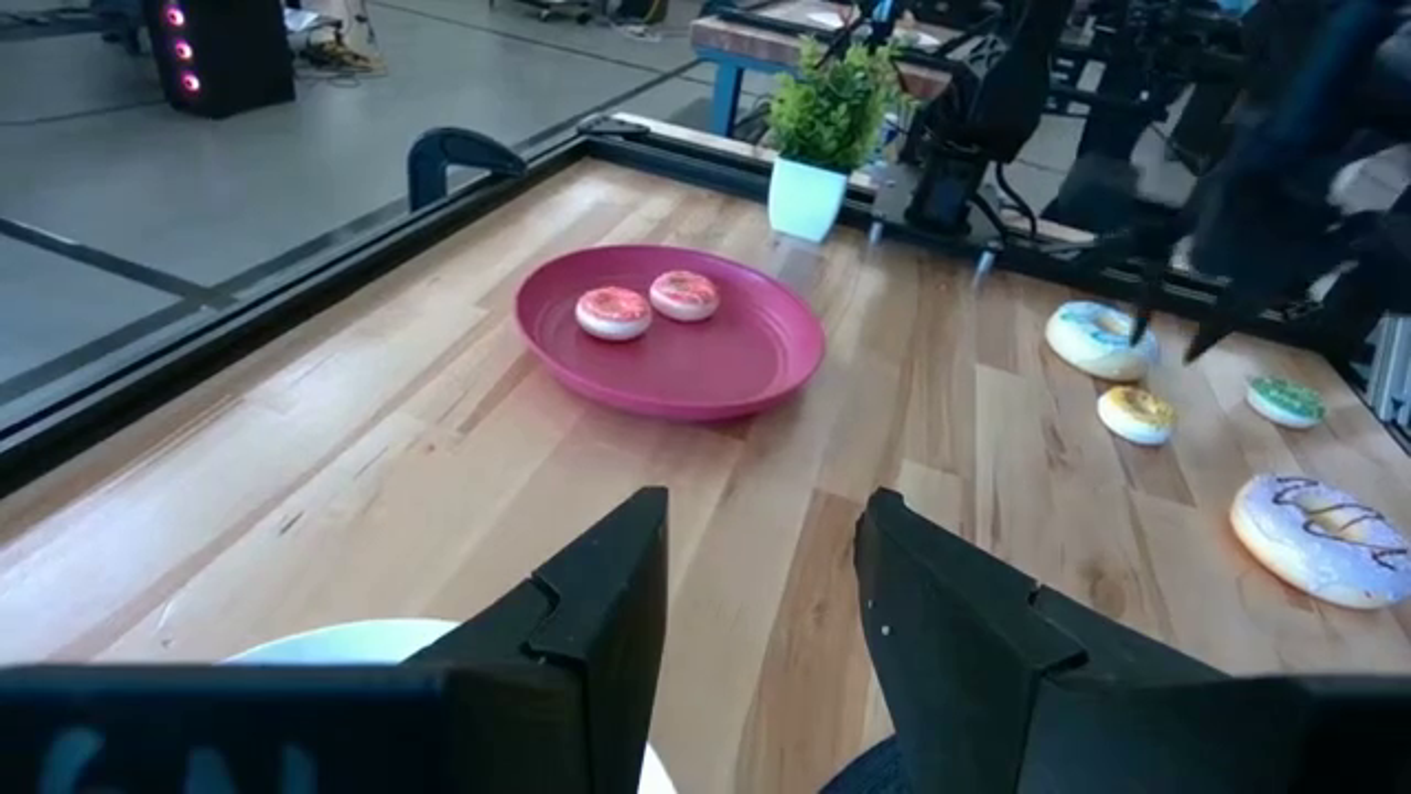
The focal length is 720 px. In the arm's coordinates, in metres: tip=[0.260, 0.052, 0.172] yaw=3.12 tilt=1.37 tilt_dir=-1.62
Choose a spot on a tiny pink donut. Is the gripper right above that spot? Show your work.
Tiny pink donut: pixel (684, 290)
Going straight down, the gripper lands: below the picture
Offset right in the picture ~ -0.013 m
Offset up in the picture ~ 0.386 m
Picture right, in the arm's axes = (cos(yaw), sin(yaw)) = (cos(3.12), sin(3.12)) = (-1.000, 0.022)
Picture up, in the arm's axes = (-sin(yaw), cos(yaw)) = (-0.022, -1.000)
Move = offset right * picture right + offset up * picture up = -0.013 * (-1.000, 0.022) + 0.386 * (-0.022, -1.000) = (0.005, -0.386) m
New position = tip + move = (0.260, 0.052) + (0.005, -0.386) = (0.265, -0.334) m
Distance to move = sqrt(0.005**2 + (-0.386)**2) = 0.386 m
Lined up (within 0.02 m)? 0.386 >= 0.02, so no
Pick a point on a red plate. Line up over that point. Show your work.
Red plate: pixel (708, 371)
Going straight down, the gripper lands: below the picture
Offset right in the picture ~ 0.008 m
Offset up in the picture ~ 0.315 m
Picture right, in the arm's axes = (cos(yaw), sin(yaw)) = (cos(3.12), sin(3.12)) = (-1.000, 0.022)
Picture up, in the arm's axes = (-sin(yaw), cos(yaw)) = (-0.022, -1.000)
Move = offset right * picture right + offset up * picture up = 0.008 * (-1.000, 0.022) + 0.315 * (-0.022, -1.000) = (-0.015, -0.315) m
New position = tip + move = (0.260, 0.052) + (-0.015, -0.315) = (0.245, -0.263) m
Distance to move = sqrt((-0.015)**2 + (-0.315)**2) = 0.315 m
Lined up before the move (within 0.02 m)? 0.315 >= 0.02, so no
